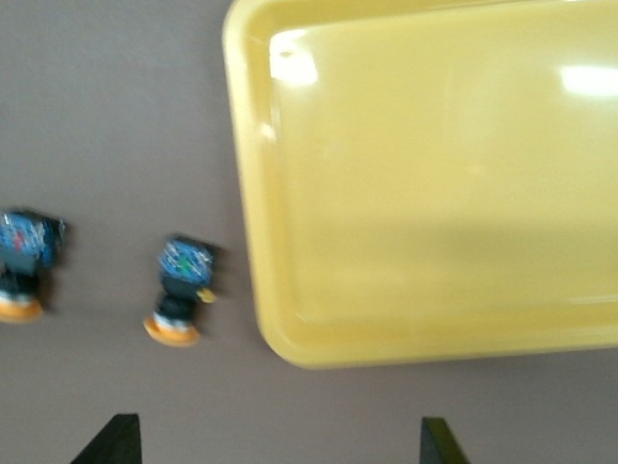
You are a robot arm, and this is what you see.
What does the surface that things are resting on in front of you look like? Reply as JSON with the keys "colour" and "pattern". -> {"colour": "grey", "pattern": "plain"}
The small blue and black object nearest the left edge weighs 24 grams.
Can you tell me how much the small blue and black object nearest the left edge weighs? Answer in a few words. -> 24 grams
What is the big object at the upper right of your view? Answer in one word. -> Tray
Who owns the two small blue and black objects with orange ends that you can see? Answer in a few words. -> I can't tell from the photo.
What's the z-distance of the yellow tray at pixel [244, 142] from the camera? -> 32.2 cm
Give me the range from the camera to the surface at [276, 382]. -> 38.8 cm
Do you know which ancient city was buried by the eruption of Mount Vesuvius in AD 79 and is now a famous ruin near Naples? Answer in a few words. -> Pompeii
